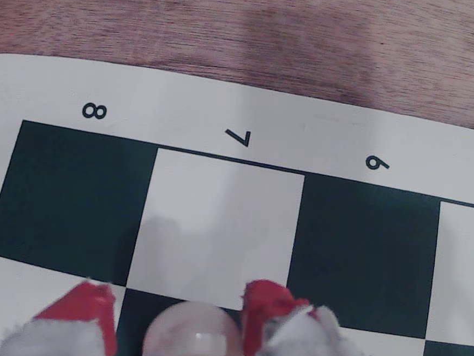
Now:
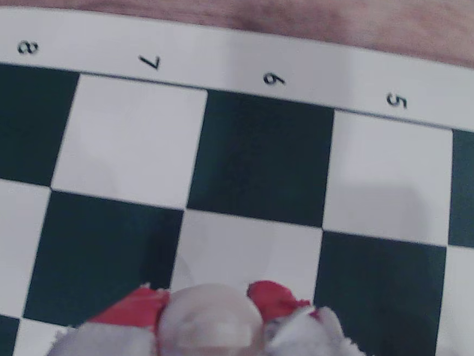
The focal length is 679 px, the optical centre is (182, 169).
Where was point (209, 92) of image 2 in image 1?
[306, 176]
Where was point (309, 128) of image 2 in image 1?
[414, 222]
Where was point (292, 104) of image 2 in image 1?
[396, 193]
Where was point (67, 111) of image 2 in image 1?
[144, 192]
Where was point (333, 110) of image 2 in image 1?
[439, 201]
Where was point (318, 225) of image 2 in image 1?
[421, 334]
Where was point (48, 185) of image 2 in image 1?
[122, 284]
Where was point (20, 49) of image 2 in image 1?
[85, 112]
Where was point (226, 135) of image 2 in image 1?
[325, 228]
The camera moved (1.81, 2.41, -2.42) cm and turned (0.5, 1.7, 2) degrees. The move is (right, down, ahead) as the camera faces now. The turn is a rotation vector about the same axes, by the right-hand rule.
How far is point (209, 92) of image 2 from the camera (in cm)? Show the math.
Same point in image 1: (306, 176)
Lens distortion: small
With the camera's turn undone = (306, 176) rotated by (-0.5, -1.7, -2) degrees = (286, 178)
Disparity in y = 178 − 92 = 86 px
Pixels from centre = 178 − 169 = 9 px
Depth = (focal length × move down − pixels from centre × move ahead) / disparity = (679 × 2.41 − 9 × (-2.42)) / 86 = (1636.39 − (-21.78)) / 86 = 1658.17 / 86 = 19.3 cm
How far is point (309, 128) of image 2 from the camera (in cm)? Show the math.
Same point in image 1: (414, 222)
Lens distortion: too large to triangulate
Depth by eye ≈ 18.6 cm
